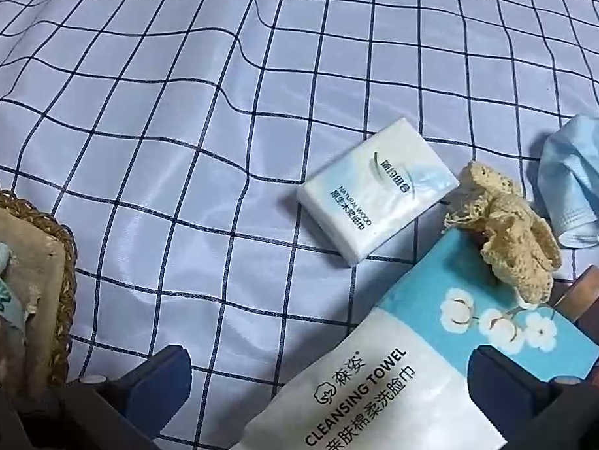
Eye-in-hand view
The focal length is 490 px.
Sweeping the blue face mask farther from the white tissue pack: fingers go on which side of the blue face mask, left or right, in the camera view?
left

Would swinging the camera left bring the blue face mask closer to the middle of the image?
no

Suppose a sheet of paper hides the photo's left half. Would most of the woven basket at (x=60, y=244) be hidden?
yes

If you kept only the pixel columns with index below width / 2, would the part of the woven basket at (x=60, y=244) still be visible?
yes

